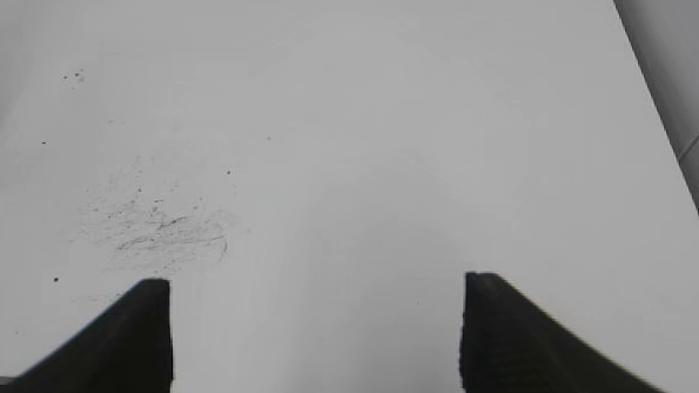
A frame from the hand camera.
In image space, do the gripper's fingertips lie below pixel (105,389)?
no
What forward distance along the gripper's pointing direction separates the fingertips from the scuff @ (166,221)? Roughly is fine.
0.26 m
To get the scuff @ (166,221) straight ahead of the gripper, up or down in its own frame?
down
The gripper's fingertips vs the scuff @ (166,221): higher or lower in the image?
lower
